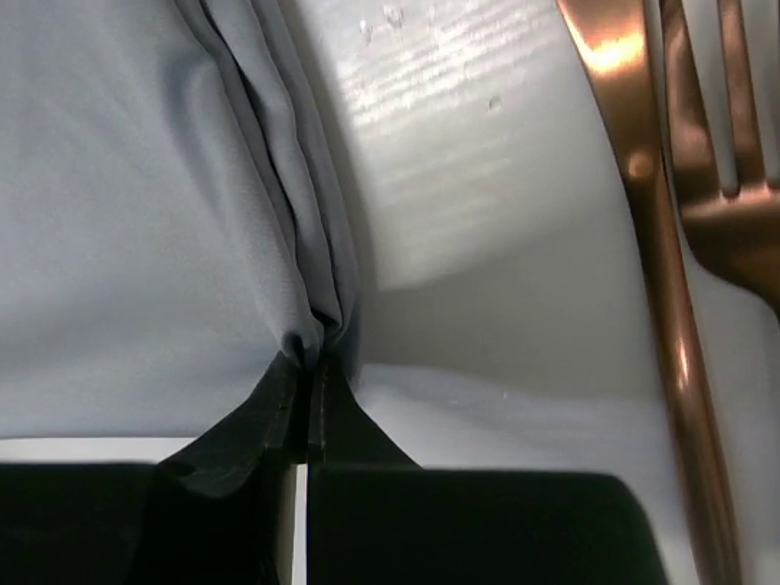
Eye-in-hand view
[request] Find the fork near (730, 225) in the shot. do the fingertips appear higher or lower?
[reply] lower
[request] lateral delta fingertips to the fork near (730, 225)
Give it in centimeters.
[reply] right: 7.0
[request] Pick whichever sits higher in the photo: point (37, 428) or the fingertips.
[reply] the fingertips
